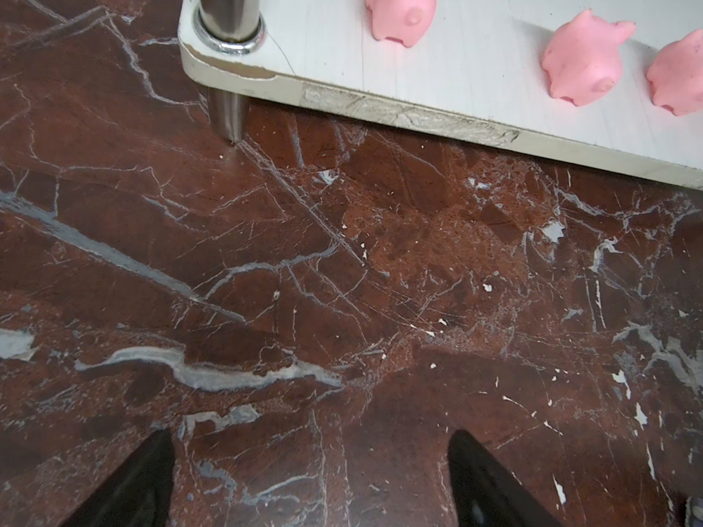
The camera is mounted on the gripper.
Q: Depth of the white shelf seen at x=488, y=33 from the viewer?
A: Depth: 20.1 centimeters.
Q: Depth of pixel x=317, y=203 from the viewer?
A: Depth: 20.8 centimeters.
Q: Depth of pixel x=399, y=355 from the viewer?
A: Depth: 20.0 centimeters.
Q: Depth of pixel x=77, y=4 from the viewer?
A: Depth: 18.9 centimeters.
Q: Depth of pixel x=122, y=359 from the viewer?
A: Depth: 15.1 centimeters.
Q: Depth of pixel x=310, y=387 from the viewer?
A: Depth: 17.8 centimeters.
